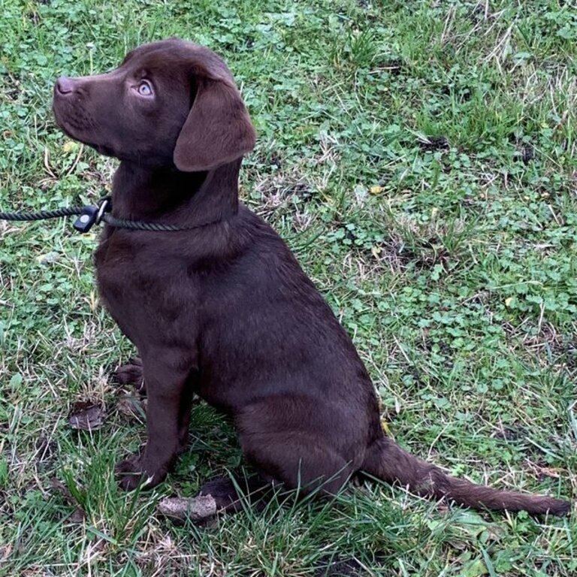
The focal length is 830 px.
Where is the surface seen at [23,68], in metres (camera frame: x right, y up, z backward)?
(-1.45, 1.20, -4.56)

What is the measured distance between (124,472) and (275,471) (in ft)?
1.90

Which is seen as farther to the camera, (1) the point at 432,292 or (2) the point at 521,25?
(2) the point at 521,25

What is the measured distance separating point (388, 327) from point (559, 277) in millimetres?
898

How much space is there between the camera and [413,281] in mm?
4000

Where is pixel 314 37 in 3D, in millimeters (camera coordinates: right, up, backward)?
(155, 1498, -4973)

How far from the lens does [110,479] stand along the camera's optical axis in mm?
2904

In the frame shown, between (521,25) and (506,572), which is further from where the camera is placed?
(521,25)

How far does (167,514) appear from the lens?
2971 millimetres

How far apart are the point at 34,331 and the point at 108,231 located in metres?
0.83

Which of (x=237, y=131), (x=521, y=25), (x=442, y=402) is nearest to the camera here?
(x=237, y=131)

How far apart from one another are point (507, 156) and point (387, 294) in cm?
119

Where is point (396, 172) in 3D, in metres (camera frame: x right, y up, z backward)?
(0.57, 0.62, -4.41)

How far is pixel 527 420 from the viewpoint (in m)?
3.47

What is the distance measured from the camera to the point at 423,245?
4.11 m

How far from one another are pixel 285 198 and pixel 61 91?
5.71 ft

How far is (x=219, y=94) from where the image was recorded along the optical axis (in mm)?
2521

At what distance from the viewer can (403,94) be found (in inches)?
188

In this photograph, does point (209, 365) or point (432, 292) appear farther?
point (432, 292)

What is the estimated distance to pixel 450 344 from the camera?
3754mm

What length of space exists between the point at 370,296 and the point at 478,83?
5.39 ft

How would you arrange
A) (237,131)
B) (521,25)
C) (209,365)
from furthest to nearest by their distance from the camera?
1. (521,25)
2. (209,365)
3. (237,131)

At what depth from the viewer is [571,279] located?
13.1 ft
